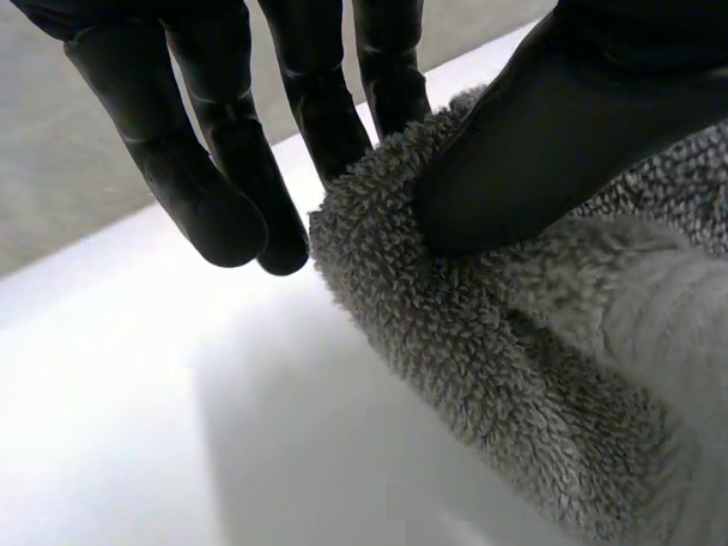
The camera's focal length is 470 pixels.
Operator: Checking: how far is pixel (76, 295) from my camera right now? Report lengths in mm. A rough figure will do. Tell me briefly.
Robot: Pixel (76, 295) sits 383 mm from the camera.
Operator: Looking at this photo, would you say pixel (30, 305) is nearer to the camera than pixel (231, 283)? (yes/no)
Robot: No.
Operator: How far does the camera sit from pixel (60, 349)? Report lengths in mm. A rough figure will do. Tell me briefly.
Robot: The camera is separated from pixel (60, 349) by 312 mm.
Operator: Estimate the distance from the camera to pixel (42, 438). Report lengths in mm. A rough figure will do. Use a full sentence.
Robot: From the viewpoint of this photo, pixel (42, 438) is 237 mm away.
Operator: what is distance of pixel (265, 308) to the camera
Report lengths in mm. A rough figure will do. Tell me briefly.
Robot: Pixel (265, 308) has a depth from the camera of 264 mm.
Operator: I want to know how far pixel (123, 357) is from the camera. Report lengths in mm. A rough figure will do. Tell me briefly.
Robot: Pixel (123, 357) lies at roughly 273 mm from the camera.
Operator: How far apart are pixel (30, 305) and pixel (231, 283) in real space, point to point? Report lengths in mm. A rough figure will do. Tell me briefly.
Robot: Between pixel (30, 305) and pixel (231, 283), the distance is 228 mm.
